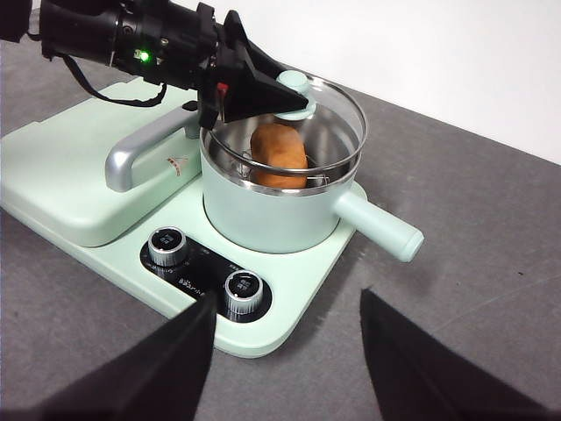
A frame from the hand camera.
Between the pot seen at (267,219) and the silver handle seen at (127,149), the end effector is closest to the pot.
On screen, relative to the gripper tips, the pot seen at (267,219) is higher.
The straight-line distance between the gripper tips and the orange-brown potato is 11 inches.
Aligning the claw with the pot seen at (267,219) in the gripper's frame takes 1 inch to the left and 3 inches down.
